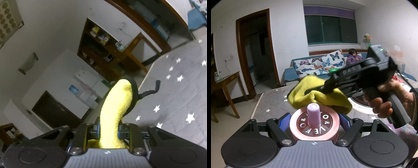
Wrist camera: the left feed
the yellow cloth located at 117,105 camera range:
0.11 m
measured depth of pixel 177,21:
2.46 m
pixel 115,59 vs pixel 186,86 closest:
pixel 186,86
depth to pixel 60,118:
3.81 m
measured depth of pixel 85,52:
4.10 m
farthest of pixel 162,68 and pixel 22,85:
pixel 22,85
